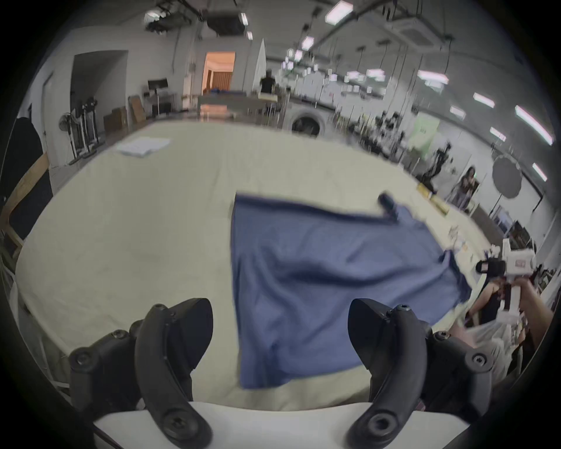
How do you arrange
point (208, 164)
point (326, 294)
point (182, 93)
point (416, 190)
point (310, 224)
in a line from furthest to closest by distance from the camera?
point (182, 93)
point (416, 190)
point (208, 164)
point (310, 224)
point (326, 294)

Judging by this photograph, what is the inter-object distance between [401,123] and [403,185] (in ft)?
23.96

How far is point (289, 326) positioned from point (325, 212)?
0.898 feet

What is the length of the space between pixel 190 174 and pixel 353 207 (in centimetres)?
46.2

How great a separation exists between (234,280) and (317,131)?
6.942ft

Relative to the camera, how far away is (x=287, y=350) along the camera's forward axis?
17.4 cm

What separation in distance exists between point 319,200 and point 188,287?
14.27 inches

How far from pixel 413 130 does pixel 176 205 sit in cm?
670.7

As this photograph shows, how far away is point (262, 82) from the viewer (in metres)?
4.17

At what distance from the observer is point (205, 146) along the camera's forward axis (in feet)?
1.76

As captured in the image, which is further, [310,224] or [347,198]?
[347,198]

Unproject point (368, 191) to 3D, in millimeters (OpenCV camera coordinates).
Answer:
(330, -126, 562)

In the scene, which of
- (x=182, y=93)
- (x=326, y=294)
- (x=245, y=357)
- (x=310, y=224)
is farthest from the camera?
(x=182, y=93)

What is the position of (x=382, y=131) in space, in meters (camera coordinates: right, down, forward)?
(3.152, -2.910, 4.013)

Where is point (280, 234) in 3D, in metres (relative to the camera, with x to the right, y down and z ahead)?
(-0.001, 0.018, 0.310)

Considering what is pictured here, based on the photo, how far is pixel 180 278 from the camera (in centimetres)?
20.2

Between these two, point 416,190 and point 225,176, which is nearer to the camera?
point 225,176

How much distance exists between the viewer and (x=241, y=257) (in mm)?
255

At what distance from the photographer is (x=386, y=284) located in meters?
0.28

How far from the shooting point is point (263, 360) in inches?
6.19

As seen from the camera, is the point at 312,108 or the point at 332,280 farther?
the point at 312,108

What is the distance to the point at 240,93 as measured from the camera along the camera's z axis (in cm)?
139.4

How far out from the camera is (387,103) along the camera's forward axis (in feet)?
15.24
